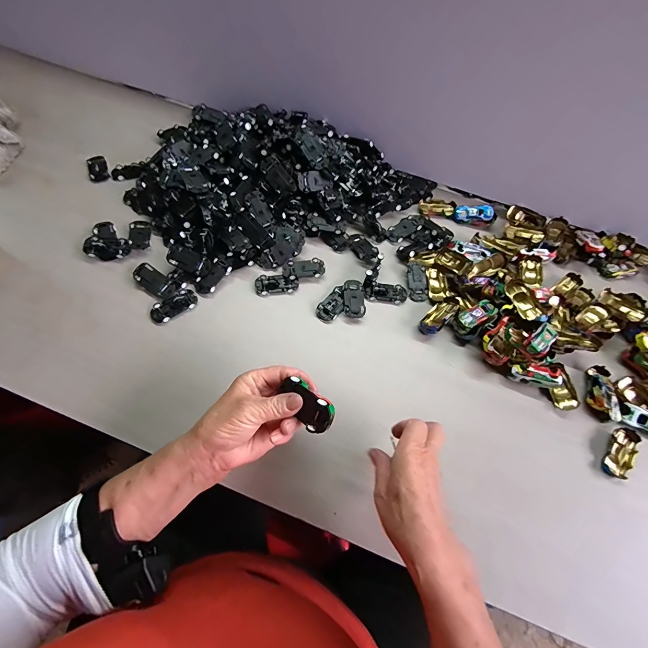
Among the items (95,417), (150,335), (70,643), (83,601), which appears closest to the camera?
(70,643)

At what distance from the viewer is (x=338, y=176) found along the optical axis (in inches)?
21.01

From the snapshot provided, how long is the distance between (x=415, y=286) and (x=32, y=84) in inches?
32.29

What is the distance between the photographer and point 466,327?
466mm

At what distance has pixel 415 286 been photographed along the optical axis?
50.8cm

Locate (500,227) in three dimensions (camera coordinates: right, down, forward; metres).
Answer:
(0.307, -0.169, 0.574)

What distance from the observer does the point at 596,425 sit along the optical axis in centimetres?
43.4

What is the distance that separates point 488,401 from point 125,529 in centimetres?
43.3

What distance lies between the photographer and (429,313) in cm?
48.1

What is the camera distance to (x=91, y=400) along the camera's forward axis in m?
0.398

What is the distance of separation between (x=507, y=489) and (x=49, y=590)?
486 mm

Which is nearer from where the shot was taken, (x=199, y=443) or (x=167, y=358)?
(x=199, y=443)

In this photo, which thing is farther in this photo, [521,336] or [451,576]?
[521,336]

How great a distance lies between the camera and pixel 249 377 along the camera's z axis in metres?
0.335

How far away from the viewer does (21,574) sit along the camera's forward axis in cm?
27.4

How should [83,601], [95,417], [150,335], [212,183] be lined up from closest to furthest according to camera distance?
[83,601]
[95,417]
[150,335]
[212,183]

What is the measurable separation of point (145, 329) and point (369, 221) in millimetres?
379

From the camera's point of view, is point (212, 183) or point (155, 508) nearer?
point (155, 508)

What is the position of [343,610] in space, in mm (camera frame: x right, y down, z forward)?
(22, 325, 374)

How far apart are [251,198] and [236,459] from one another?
371 millimetres

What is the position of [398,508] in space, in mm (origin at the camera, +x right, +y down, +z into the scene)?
(63, 157, 281)

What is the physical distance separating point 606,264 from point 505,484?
40.7 centimetres

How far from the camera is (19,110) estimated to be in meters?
0.619
